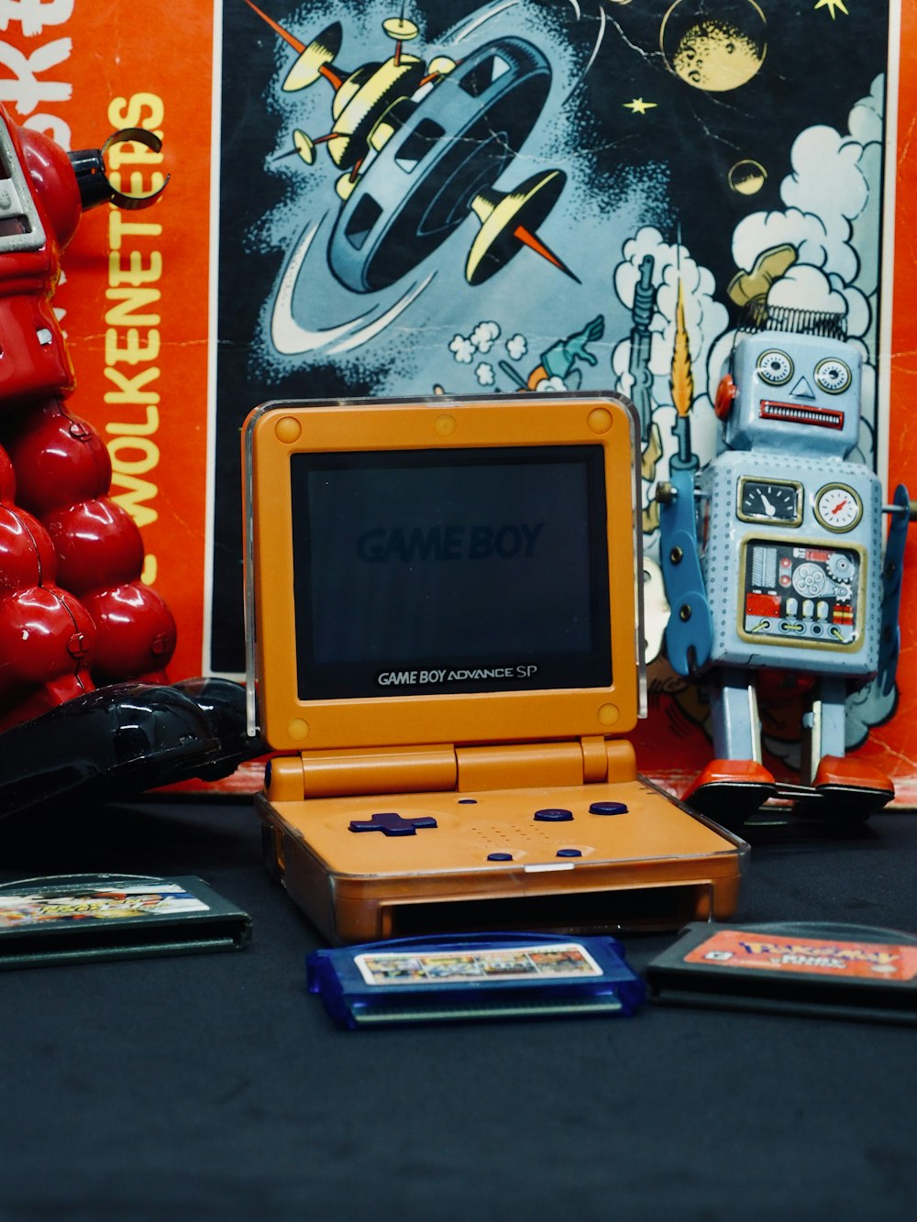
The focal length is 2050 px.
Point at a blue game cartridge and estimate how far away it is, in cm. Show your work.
Position in the image: (475, 978)
Endpoints: (308, 983), (636, 975)
Size in pixels = sqrt((636 - 308)**2 + (983 - 975)**2) = 328 px
Real size ~ 5.4 cm
Depth = focal length * real size / size in pixels = 2050 * 5.4 / 328 = 33.8 cm
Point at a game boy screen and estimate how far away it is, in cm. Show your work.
Position in the image: (450, 571)
Endpoints: (293, 578), (607, 561)
Size in pixels = sqrt((607 - 293)**2 + (578 - 561)**2) = 314 px
Real size ~ 6.7 cm
Depth = focal length * real size / size in pixels = 2050 * 6.7 / 314 = 43.7 cm
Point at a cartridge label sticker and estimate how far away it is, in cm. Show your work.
Position in the image: (479, 964)
Endpoints: (359, 969), (596, 962)
Size in pixels = sqrt((596 - 359)**2 + (969 - 962)**2) = 237 px
Real size ~ 4.0 cm
Depth = focal length * real size / size in pixels = 2050 * 4.0 / 237 = 34.6 cm
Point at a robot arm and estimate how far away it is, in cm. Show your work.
Position in the image: (684, 576)
Endpoints: (674, 473), (691, 674)
Size in pixels = sqrt((691 - 674)**2 + (674 - 473)**2) = 202 px
Real size ~ 5.0 cm
Depth = focal length * real size / size in pixels = 2050 * 5.0 / 202 = 50.7 cm
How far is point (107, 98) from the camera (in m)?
0.540
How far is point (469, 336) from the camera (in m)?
0.542
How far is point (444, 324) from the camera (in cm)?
54.2
